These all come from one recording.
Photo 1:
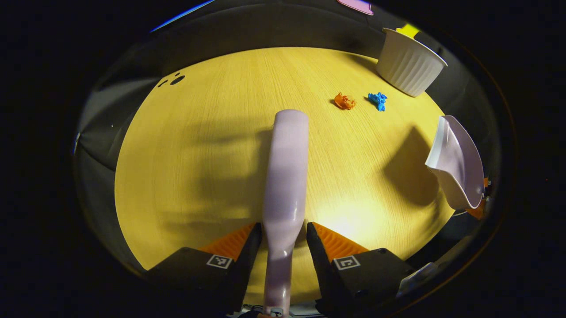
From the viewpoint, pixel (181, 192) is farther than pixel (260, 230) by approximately 2.6 centimeters.
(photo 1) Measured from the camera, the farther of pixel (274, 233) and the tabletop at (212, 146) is the tabletop at (212, 146).
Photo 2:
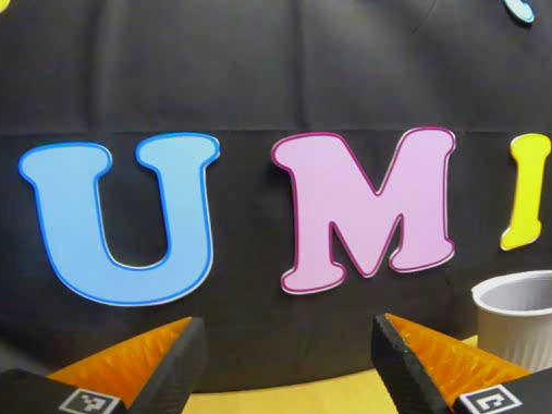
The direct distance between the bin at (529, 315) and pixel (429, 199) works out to 31.3 centimeters.
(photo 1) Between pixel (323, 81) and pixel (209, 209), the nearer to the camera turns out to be pixel (209, 209).
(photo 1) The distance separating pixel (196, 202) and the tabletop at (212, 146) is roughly 9.3 centimeters.
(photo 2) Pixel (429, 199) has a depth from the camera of 61.7 centimeters.
